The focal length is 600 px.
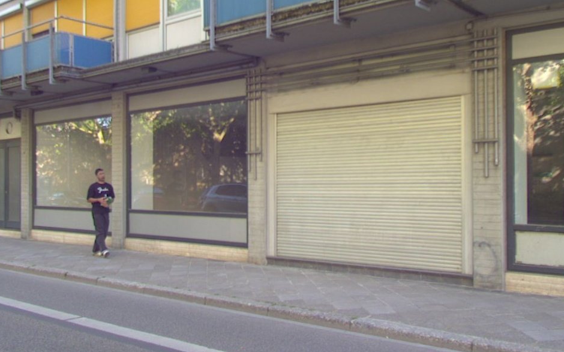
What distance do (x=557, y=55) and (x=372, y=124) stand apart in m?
2.63

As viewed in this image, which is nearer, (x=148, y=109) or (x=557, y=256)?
(x=557, y=256)

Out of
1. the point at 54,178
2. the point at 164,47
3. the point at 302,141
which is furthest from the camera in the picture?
the point at 54,178

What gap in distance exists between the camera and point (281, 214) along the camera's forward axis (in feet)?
33.9

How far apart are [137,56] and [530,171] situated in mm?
8156

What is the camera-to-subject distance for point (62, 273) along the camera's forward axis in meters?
10.3

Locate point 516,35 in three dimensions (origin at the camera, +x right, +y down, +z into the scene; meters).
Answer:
(3.03, -1.78, 8.04)

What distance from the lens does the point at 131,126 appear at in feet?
42.5

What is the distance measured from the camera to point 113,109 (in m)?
13.0

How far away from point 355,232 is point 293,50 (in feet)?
10.1

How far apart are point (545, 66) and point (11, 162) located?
13.4m

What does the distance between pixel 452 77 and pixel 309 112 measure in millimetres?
2451

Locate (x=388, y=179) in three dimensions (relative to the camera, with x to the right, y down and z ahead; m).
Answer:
(1.58, 0.05, 9.13)

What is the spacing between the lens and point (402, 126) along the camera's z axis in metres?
8.97

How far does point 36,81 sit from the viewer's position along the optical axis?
1246cm

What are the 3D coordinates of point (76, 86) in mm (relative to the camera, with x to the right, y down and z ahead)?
(-4588, -1938, 13041)

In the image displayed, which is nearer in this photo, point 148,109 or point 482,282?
point 482,282

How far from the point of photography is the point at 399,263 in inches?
353

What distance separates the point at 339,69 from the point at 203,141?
37.8 feet

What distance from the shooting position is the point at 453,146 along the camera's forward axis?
851 cm

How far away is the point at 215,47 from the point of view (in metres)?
9.24

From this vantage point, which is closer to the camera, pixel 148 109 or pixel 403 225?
pixel 403 225

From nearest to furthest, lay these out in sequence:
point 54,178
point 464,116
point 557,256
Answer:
point 557,256, point 464,116, point 54,178
